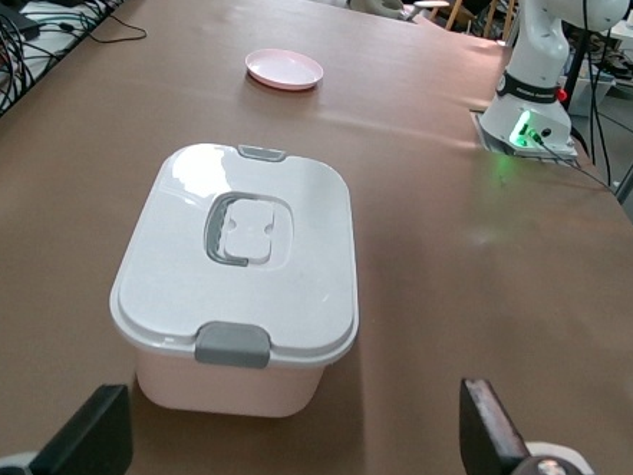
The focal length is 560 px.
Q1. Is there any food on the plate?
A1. No, it is empty.

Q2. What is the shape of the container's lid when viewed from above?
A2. The lid is a rectangle with rounded corners.

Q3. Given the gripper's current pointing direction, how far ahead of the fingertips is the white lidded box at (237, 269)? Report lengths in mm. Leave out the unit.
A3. 395

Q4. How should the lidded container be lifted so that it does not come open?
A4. Support the container by its body and keep the lid latched while lifting it.

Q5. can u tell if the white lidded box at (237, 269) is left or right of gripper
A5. left

